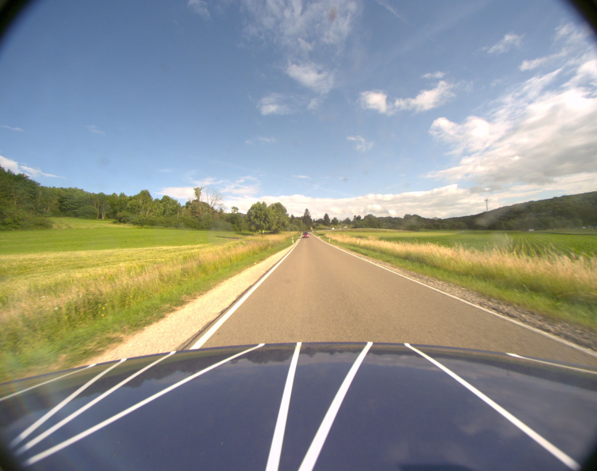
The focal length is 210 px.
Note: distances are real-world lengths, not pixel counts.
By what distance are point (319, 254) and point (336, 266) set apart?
685cm

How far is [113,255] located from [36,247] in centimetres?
2194

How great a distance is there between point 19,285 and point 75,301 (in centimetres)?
677

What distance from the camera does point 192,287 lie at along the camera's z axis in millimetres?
7325

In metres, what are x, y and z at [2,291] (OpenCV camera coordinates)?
(-11.48, 2.08, 8.10)

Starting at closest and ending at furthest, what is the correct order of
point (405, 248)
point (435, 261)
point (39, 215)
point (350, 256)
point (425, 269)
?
point (425, 269), point (435, 261), point (405, 248), point (350, 256), point (39, 215)

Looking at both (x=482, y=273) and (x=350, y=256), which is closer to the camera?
(x=482, y=273)

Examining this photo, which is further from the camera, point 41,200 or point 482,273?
point 41,200

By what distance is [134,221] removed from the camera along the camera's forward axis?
7112 cm

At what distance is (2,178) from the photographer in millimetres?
50256

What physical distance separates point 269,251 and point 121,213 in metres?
80.0

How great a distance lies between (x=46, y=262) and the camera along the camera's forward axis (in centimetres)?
1661

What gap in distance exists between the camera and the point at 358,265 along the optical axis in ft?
36.6

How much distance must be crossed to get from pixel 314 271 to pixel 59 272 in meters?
14.7

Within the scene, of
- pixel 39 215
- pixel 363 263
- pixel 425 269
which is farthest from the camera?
pixel 39 215

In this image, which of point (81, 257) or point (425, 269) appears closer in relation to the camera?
point (425, 269)

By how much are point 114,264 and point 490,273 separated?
2068 cm

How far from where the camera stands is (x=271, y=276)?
880 centimetres

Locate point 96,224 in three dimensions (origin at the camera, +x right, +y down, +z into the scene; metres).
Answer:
(-63.52, -4.13, 65.47)

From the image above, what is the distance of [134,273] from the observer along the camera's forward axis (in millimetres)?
13003

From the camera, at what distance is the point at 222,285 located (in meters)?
7.84

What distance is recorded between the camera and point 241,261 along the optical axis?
1502 cm

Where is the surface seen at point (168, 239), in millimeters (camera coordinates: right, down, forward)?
(-27891, 237, 44492)
